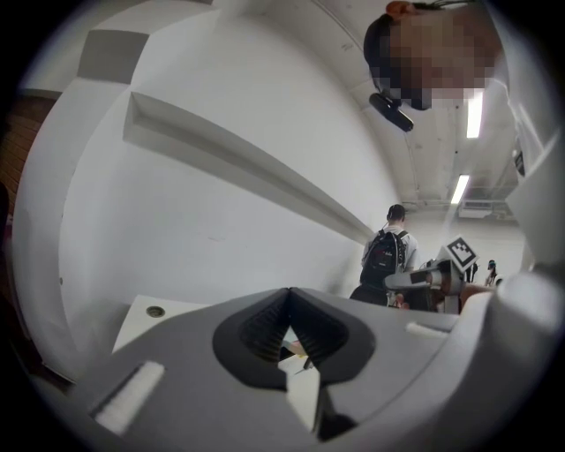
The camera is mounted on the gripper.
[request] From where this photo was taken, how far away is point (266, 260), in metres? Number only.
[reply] 0.773
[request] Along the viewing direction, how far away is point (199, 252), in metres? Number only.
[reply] 0.552
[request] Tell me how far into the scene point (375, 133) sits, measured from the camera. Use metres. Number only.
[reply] 1.705
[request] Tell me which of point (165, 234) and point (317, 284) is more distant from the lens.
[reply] point (317, 284)
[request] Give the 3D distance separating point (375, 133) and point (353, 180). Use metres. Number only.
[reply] 1.568
